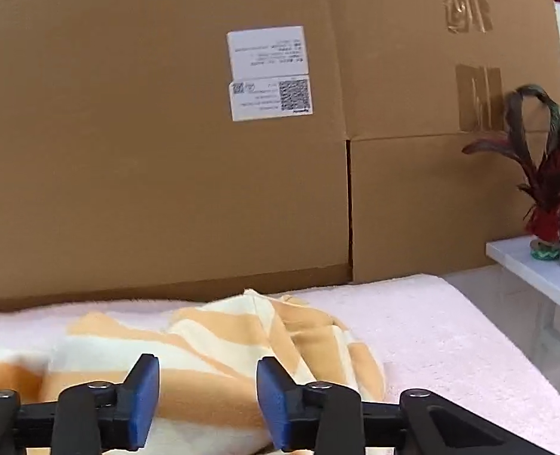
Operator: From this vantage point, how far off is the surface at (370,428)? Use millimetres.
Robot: That's 85 millimetres.
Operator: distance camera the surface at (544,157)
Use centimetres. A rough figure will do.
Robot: I'd say 44 centimetres.
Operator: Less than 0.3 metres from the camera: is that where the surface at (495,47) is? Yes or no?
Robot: No
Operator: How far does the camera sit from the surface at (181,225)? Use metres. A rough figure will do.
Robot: Maybe 0.45 metres.
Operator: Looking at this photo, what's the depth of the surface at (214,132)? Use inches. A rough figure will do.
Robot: Approximately 17 inches.
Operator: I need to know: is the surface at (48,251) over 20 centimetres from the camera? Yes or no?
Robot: Yes
